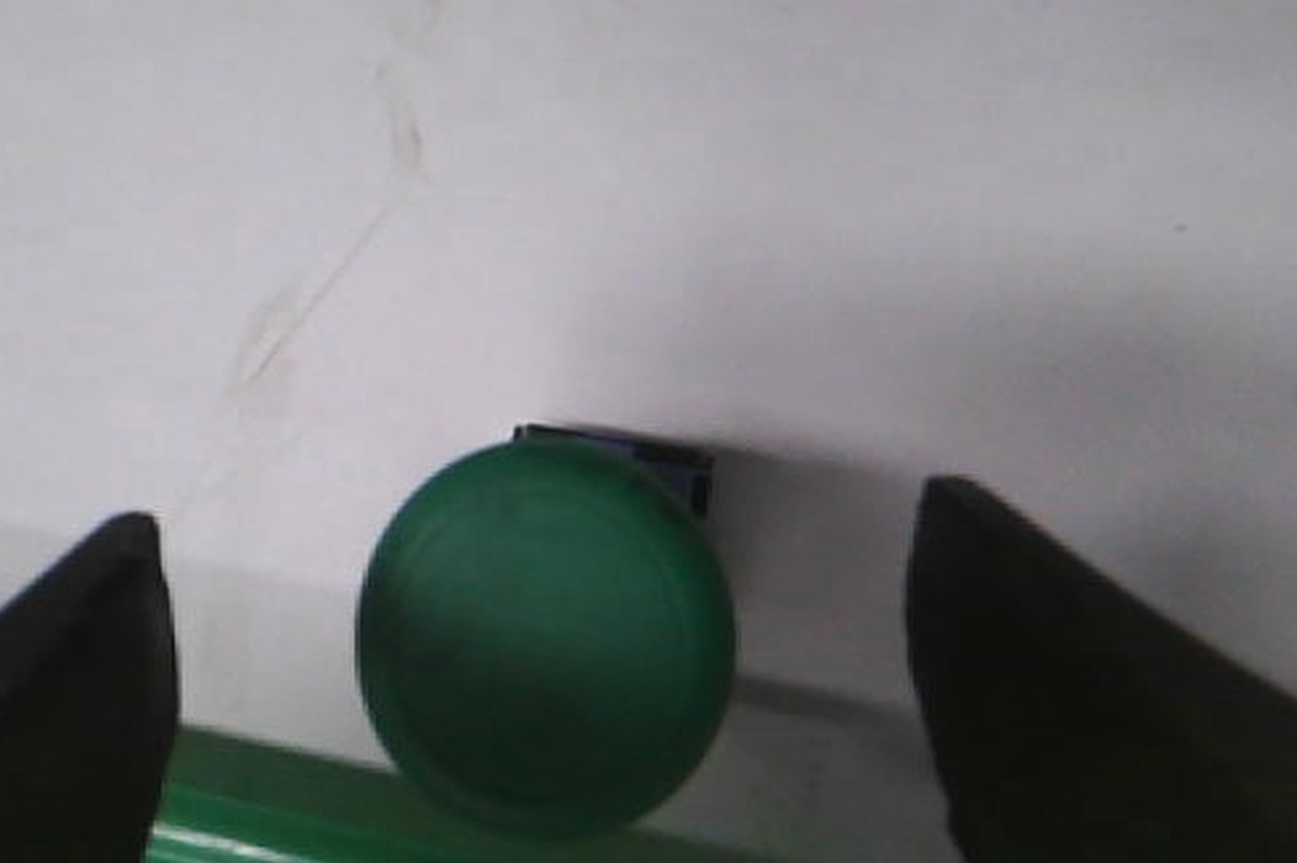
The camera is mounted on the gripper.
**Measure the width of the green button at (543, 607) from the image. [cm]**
3.8

